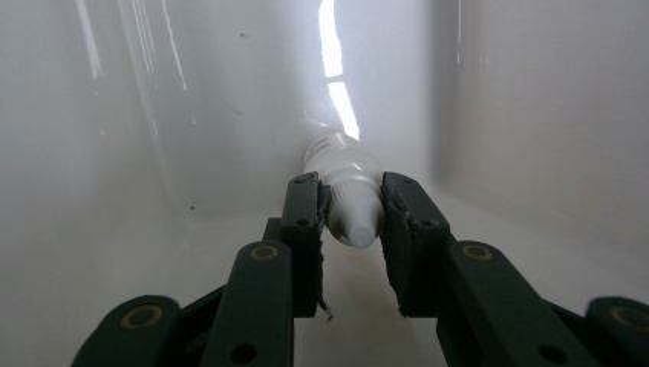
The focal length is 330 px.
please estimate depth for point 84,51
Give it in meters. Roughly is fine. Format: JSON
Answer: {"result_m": 0.13}
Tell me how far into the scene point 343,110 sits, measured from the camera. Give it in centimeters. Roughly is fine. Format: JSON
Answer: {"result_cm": 17}
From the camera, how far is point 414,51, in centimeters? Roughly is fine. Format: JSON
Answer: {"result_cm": 16}
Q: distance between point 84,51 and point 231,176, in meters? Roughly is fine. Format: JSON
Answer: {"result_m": 0.08}
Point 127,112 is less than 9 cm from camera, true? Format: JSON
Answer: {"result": false}
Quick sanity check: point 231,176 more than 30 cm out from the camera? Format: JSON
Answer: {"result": false}
